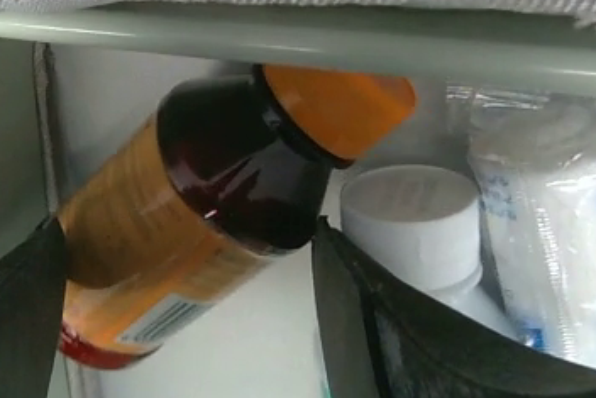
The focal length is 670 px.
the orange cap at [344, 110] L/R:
Right
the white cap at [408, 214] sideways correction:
Right 4.2 cm
